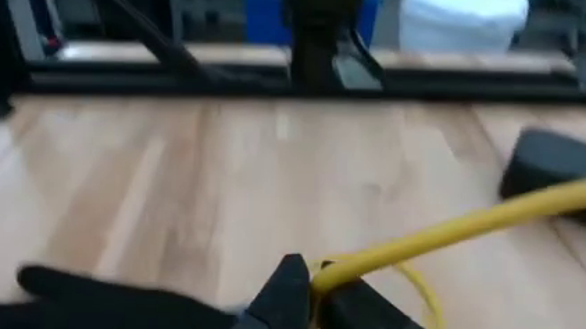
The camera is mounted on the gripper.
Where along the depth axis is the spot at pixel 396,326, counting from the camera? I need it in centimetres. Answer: Estimated at 7.0cm.
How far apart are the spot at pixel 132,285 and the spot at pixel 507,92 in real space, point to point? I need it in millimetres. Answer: I'd say 481mm.
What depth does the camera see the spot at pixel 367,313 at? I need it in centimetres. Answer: Roughly 7.5cm.
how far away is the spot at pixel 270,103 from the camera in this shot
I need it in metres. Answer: Around 0.528m.
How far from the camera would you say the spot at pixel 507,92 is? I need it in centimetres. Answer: The spot at pixel 507,92 sits about 55.4cm away.
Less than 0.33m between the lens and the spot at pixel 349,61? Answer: no
